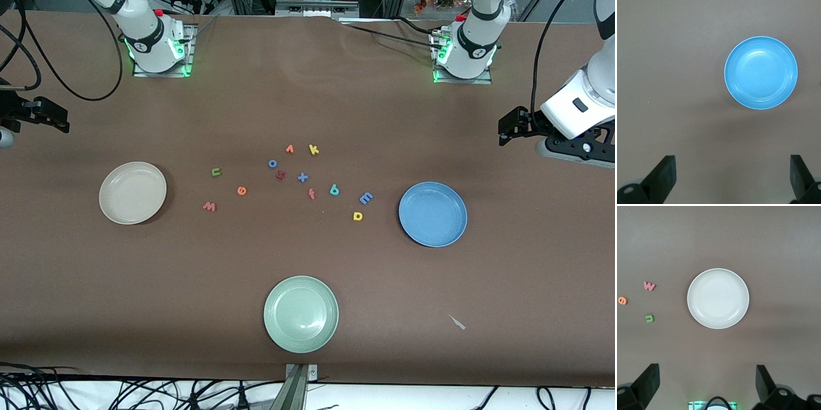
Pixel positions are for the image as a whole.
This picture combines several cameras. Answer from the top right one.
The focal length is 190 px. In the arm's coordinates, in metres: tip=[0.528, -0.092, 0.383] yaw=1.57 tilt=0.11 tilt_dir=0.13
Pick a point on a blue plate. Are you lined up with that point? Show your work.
Blue plate: pixel (760, 72)
Going straight down, the gripper lands at: (740, 81)
Offset right in the picture: about 0.057 m
Offset up in the picture: about 0.023 m
Picture right, in the arm's axes = (cos(yaw), sin(yaw)) = (cos(1.57), sin(1.57)) = (0.001, 1.000)
Picture up, in the arm's axes = (-sin(yaw), cos(yaw)) = (-1.000, 0.001)
Move = offset right * picture right + offset up * picture up = 0.057 * (0.001, 1.000) + 0.023 * (-1.000, 0.001) = (-0.023, 0.057) m
Target = tip + move = (0.528, -0.092) + (-0.023, 0.057) = (0.505, -0.035) m
Length of the move = sqrt((-0.023)^2 + 0.057^2) = 0.061 m
Lined up (within 0.02 m)? 0.061 >= 0.02, so no
